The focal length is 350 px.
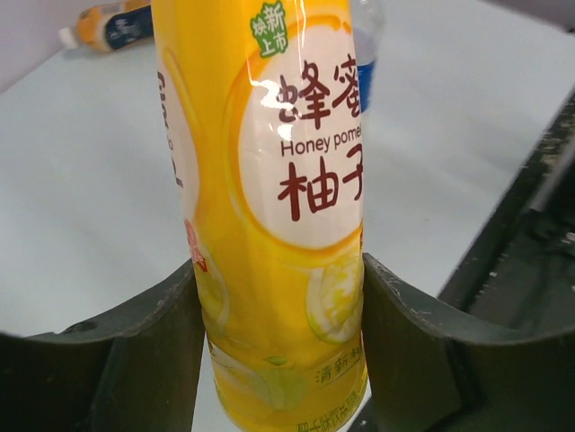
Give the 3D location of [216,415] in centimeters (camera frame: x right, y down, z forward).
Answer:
(-7.4, 19.6, 34.9)

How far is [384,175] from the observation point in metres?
0.444

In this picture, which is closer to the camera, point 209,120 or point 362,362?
point 209,120

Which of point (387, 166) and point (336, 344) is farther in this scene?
point (387, 166)

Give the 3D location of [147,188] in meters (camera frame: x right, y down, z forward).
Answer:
(-0.190, -0.040, 0.465)

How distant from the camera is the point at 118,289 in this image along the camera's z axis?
41.1 centimetres

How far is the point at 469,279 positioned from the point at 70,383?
1.327 feet

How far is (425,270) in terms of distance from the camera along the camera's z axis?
39.1 centimetres

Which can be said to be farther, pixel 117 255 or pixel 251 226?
pixel 117 255

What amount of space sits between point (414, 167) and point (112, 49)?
51.1 cm

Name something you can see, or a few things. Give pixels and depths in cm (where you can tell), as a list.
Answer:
- clear bottle (363,55)
- orange bottle (112,22): 53.3 cm

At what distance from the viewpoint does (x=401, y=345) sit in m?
0.089

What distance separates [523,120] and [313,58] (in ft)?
1.637

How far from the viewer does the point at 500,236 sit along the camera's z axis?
40.3 centimetres

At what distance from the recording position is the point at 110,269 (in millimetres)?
422

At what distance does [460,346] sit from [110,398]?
0.203ft

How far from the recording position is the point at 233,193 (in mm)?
83

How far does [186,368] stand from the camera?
104 mm
